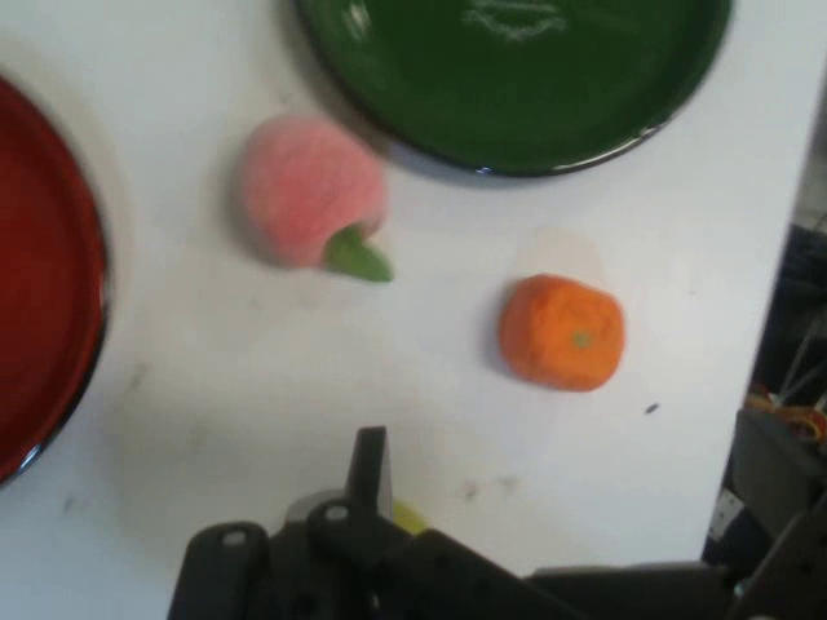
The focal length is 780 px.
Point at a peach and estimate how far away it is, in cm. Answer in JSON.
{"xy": [312, 193], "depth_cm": 34.7}
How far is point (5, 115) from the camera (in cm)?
37.1
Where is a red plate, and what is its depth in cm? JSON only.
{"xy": [39, 283], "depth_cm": 39.3}
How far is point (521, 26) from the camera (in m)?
0.416
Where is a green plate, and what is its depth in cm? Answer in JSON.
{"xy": [517, 91], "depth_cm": 41.4}
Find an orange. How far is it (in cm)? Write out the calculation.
Pixel: (562, 331)
Endpoints: (497, 317), (624, 349)
Size in pixels = sqrt((624 - 497)^2 + (349 - 317)^2) = 131 px
Actual size: about 6.4 cm
Distance = focal length * actual size / size in pixels = 780 * 6.4 / 131 = 38.1 cm
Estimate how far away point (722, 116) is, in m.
0.425
